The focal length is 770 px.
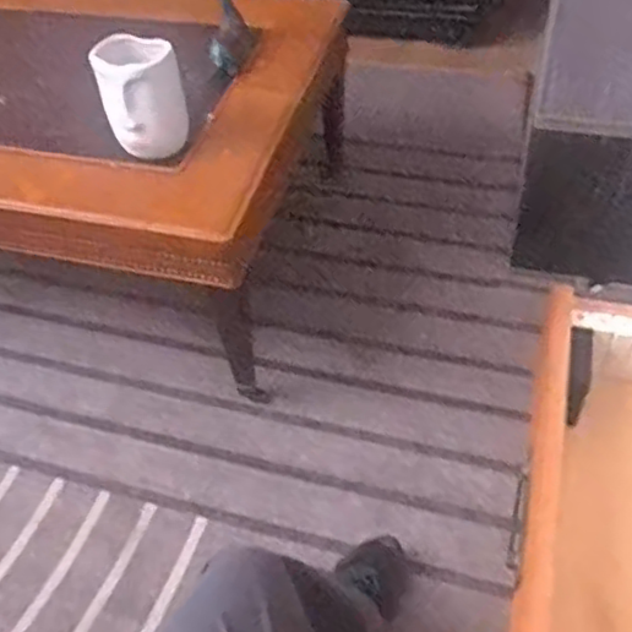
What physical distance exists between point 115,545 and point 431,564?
532 millimetres

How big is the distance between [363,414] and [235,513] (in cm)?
30.0

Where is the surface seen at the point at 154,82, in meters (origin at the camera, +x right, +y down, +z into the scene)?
(-0.256, -0.370, 1.187)

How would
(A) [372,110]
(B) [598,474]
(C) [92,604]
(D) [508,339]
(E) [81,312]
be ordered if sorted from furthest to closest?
1. (A) [372,110]
2. (E) [81,312]
3. (D) [508,339]
4. (C) [92,604]
5. (B) [598,474]

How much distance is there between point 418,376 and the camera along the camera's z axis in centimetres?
152.5

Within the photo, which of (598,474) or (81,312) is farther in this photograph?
(81,312)

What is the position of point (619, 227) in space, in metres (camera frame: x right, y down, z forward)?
(0.581, -0.175, 1.516)

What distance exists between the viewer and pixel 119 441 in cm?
156.0

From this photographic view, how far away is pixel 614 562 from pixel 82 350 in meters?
1.208

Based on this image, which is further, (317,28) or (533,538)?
(317,28)

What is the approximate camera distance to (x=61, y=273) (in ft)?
5.654

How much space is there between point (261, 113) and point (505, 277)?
0.671 m

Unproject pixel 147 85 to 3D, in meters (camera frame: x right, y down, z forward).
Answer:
(-0.267, -0.365, 1.184)

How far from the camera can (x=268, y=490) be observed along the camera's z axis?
138.8 cm

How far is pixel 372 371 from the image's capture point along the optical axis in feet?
5.140

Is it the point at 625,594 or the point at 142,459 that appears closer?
the point at 625,594

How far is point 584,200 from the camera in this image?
1494 millimetres

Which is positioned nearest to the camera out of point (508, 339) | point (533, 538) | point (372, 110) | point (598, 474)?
point (533, 538)

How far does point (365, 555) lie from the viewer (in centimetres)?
125.6

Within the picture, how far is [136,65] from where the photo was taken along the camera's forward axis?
3.806 feet

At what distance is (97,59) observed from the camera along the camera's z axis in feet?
4.003

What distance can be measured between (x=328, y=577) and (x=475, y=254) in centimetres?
84.6

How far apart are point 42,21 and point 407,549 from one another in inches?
49.97
